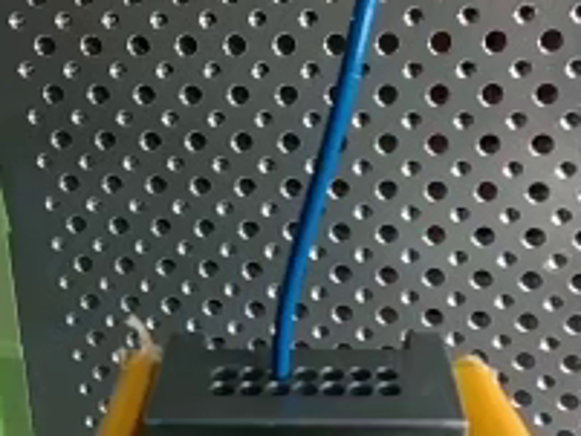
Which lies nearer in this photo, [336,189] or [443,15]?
[443,15]

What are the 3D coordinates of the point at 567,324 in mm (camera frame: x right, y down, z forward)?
(120, 46, 376)

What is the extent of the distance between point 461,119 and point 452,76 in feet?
0.063

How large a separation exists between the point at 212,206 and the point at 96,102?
65 millimetres

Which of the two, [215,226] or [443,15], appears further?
[215,226]

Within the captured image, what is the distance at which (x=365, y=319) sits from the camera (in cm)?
38.8

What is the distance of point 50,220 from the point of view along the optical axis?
1.299 feet

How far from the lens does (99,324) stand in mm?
415

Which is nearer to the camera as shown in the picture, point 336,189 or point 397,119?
point 397,119

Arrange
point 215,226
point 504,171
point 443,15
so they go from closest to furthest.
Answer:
point 443,15 → point 504,171 → point 215,226

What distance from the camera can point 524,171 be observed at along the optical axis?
348 mm

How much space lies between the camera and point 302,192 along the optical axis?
0.368m

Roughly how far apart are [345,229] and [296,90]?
0.212ft

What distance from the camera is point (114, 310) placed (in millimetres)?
410

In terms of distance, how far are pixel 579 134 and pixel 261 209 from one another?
0.133 m

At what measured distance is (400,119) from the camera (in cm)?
34.8

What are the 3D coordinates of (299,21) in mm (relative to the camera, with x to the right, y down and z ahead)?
(3, -76, 340)

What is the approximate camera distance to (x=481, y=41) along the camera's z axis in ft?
1.086

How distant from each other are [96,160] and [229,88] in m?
0.070

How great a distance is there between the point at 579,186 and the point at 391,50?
0.302 feet

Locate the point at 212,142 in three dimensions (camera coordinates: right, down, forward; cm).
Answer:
(-3.3, -3.1, 36.7)

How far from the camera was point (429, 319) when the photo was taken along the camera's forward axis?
38.7cm

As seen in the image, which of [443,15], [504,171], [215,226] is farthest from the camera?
[215,226]
